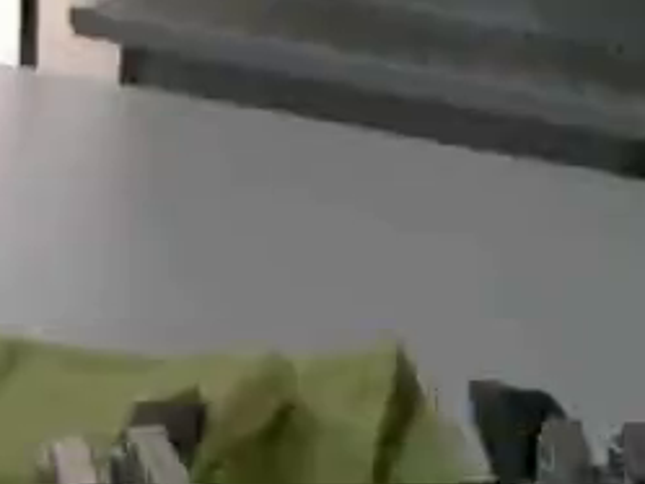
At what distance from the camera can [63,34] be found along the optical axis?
1702 millimetres

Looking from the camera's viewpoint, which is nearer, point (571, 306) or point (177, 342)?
point (177, 342)

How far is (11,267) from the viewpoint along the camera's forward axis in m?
0.355

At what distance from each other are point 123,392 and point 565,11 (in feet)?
4.367

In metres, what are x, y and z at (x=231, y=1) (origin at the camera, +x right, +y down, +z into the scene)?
(-0.144, -0.380, 1.352)

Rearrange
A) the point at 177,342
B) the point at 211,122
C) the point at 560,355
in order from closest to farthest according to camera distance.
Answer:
the point at 177,342, the point at 560,355, the point at 211,122

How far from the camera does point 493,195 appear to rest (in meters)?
0.534

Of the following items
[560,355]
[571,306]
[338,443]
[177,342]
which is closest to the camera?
[338,443]

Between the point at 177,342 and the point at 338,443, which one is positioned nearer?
the point at 338,443

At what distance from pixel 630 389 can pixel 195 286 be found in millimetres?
183

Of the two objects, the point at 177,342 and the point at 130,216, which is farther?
the point at 130,216

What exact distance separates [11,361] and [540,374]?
0.200 m

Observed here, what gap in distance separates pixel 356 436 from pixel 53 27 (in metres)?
1.626

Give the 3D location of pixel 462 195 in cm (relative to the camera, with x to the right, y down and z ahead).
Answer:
(8.5, -2.8, 52.4)

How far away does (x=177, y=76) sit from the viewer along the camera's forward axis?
1.527 metres

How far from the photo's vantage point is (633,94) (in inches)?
47.87

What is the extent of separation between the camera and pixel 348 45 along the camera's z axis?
1.209 metres

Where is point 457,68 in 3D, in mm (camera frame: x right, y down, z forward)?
(185, -238, 1177)

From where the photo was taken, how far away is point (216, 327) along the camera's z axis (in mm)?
338

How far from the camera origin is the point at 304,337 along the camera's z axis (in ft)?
1.117

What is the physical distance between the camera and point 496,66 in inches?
48.21

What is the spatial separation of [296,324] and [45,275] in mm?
106

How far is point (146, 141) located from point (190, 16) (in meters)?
0.734
